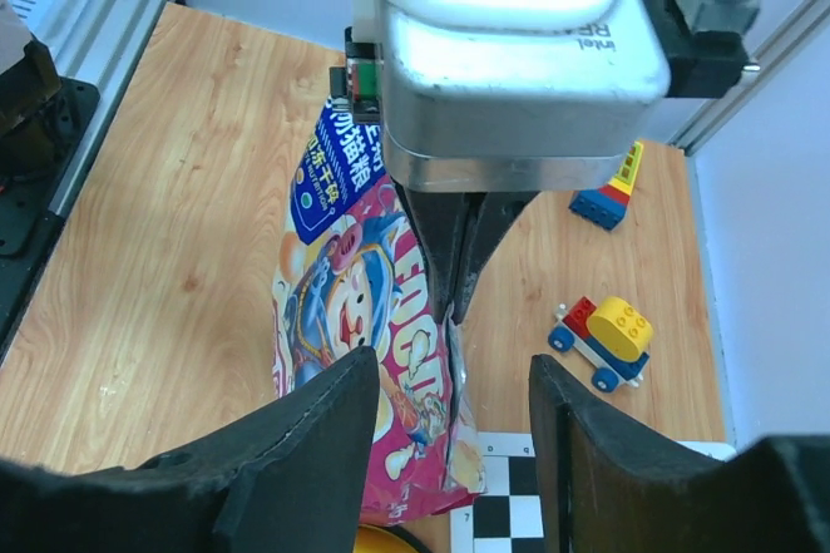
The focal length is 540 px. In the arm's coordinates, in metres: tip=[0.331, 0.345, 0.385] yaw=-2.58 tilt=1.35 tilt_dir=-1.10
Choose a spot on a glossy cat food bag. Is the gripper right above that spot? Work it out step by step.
Glossy cat food bag: at (351, 281)
Spot straight below the gripper: (317, 497)
Gap right in the image ≈ -0.014 m (measured parallel to the ground, though from here the point appears right of the landing spot)
Gap up in the image ≈ 0.100 m
Image right, in the arm's axes = (cos(yaw), sin(yaw)) = (cos(-2.58), sin(-2.58)) = (-0.846, -0.533)
Image up, in the arm's axes = (-sin(yaw), cos(yaw)) = (0.533, -0.846)
Move = gap right × image right + gap up × image up = -0.014 × (-0.846, -0.533) + 0.100 × (0.533, -0.846) = (0.065, -0.077) m
Goal = tip + move = (0.331, 0.345) + (0.065, -0.077) = (0.396, 0.268) m
Length of the move = √(0.065² + (-0.077)²) = 0.101 m
Lined up (within 0.02 m)? 0.101 ≥ 0.02, so no
